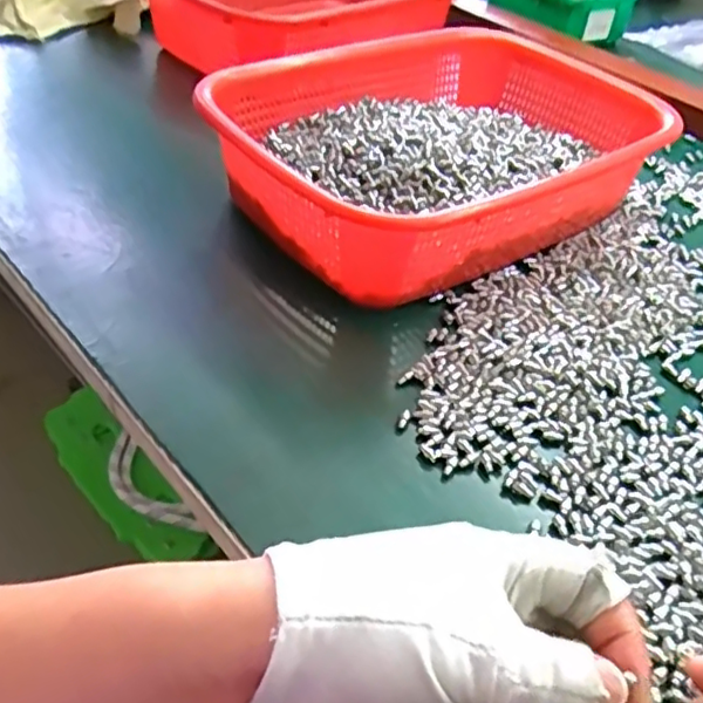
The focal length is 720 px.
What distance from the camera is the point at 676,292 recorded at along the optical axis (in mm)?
440

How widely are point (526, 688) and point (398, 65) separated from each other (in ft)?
1.520

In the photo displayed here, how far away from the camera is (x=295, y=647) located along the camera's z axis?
0.196 metres

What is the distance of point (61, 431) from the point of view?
43.19 inches

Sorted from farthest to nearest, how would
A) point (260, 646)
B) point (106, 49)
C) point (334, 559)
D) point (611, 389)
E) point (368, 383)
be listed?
1. point (106, 49)
2. point (368, 383)
3. point (611, 389)
4. point (334, 559)
5. point (260, 646)

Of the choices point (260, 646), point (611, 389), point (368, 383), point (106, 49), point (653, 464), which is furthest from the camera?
point (106, 49)

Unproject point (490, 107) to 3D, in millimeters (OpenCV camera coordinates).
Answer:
(113, -198, 582)

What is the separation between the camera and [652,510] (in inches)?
12.37

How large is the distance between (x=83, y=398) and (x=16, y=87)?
498mm

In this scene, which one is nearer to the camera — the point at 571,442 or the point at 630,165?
the point at 571,442

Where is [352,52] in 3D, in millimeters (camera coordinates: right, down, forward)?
(0, -213, 512)

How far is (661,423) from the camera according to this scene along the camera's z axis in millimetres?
356

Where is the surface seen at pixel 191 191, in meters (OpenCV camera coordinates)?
(-0.196, -0.196, 0.880)

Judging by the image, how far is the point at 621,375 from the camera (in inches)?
14.89

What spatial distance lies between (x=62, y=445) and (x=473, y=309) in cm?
88.3

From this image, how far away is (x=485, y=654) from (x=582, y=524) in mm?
127

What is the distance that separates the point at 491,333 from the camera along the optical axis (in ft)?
1.304

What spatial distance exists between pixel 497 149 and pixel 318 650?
1.243 ft

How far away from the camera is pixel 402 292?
1.301 ft

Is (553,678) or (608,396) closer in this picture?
(553,678)

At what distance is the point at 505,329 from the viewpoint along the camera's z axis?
40.0 centimetres

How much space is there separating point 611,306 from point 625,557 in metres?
0.173

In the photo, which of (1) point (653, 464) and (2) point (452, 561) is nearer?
(2) point (452, 561)
